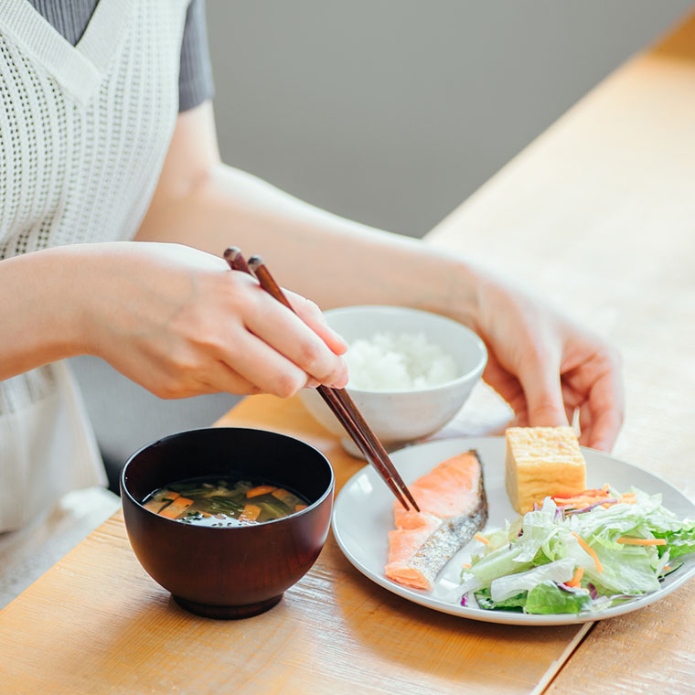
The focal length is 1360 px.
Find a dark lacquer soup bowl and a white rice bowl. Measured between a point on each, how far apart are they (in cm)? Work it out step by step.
Dark lacquer soup bowl: at (229, 550), depth ≈ 68.0 cm
White rice bowl: at (401, 371), depth ≈ 88.9 cm
Difference in the image plane ≈ 12.8 cm
Depth difference = 88.9 − 68.0 = 20.9 cm
Straight-line distance = √(difference in the image plane² + depth difference²) = √(12.8² + 20.9²) = 24.5 cm
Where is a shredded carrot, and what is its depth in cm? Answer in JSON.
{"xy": [642, 540], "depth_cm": 72.7}
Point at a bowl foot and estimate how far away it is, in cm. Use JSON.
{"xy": [228, 608], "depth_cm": 71.5}
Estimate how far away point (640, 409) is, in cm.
96.1
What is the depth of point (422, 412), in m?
0.86
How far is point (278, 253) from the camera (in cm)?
101.4
